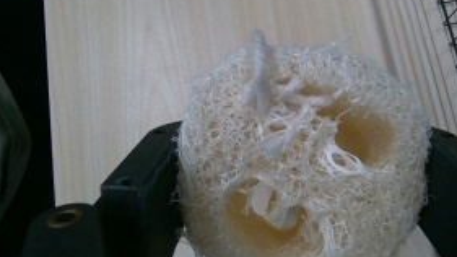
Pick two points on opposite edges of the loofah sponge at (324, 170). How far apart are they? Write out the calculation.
Physical span ≈ 5.7 cm
Opposite edges: (181, 161), (426, 178)
Span in pixels = √((426 − 181)² + (178 − 161)²) = 246 px
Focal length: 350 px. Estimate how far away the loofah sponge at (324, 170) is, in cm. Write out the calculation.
Depth = focal length × physical span / span in pixels = 350 × 5.7 / 246 = 8.1 cm
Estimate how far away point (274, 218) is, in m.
0.079
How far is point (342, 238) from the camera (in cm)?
7.6
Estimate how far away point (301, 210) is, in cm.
8.0
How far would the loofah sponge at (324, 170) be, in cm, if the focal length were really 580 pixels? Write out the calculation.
Depth = focal length × physical span / span in pixels = 580 × 5.7 / 246 = 13.4 cm
